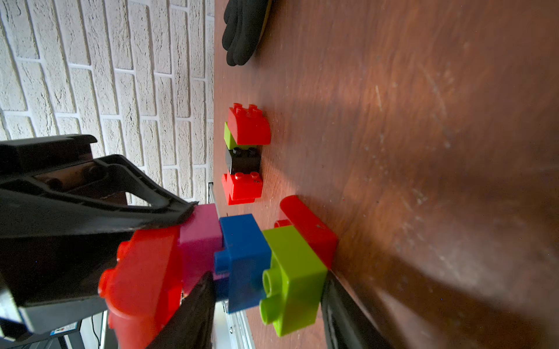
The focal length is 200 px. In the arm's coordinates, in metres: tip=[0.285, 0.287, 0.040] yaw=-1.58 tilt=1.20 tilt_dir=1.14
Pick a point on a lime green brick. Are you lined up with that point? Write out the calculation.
Lime green brick: pixel (293, 278)
Where the gripper would land if it went straight down: (271, 282)
Gap right in the picture ≈ 0.019 m
Gap up in the picture ≈ 0.012 m
Picture right, in the arm's axes = (cos(yaw), sin(yaw)) = (cos(-1.58), sin(-1.58)) = (-0.009, -1.000)
Picture up, in the arm's axes = (-sin(yaw), cos(yaw)) = (1.000, -0.009)
Move = gap right × picture right + gap up × picture up = 0.019 × (-0.009, -1.000) + 0.012 × (1.000, -0.009) = (0.012, -0.019) m
Goal = tip + move = (0.285, 0.287) + (0.012, -0.019) = (0.297, 0.268) m
Length of the move = √(0.012² + (-0.019)²) = 0.022 m
Lined up (within 0.02 m)? 0.022 ≥ 0.02, so no
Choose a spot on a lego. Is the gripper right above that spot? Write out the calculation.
Lego: pixel (243, 259)
Where the gripper would land if it went straight down: (271, 282)
Gap right in the picture ≈ 0.002 m
Gap up in the picture ≈ 0.015 m
Picture right, in the arm's axes = (cos(yaw), sin(yaw)) = (cos(-1.58), sin(-1.58)) = (-0.009, -1.000)
Picture up, in the arm's axes = (-sin(yaw), cos(yaw)) = (1.000, -0.009)
Move = gap right × picture right + gap up × picture up = 0.002 × (-0.009, -1.000) + 0.015 × (1.000, -0.009) = (0.015, -0.002) m
Goal = tip + move = (0.285, 0.287) + (0.015, -0.002) = (0.300, 0.285) m
Length of the move = √(0.015² + (-0.002)²) = 0.015 m
Lined up (within 0.02 m)? 0.015 < 0.02, so yes
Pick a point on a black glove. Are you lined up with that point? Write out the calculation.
Black glove: pixel (245, 16)
Where the gripper would land if it went straight down: (271, 282)
Gap right in the picture ≈ -0.079 m
Gap up in the picture ≈ 0.163 m
Picture right, in the arm's axes = (cos(yaw), sin(yaw)) = (cos(-1.58), sin(-1.58)) = (-0.009, -1.000)
Picture up, in the arm's axes = (-sin(yaw), cos(yaw)) = (1.000, -0.009)
Move = gap right × picture right + gap up × picture up = -0.079 × (-0.009, -1.000) + 0.163 × (1.000, -0.009) = (0.164, 0.078) m
Goal = tip + move = (0.285, 0.287) + (0.164, 0.078) = (0.449, 0.365) m
Length of the move = √(0.164² + 0.078²) = 0.182 m
Lined up (within 0.02 m)? 0.182 ≥ 0.02, so no
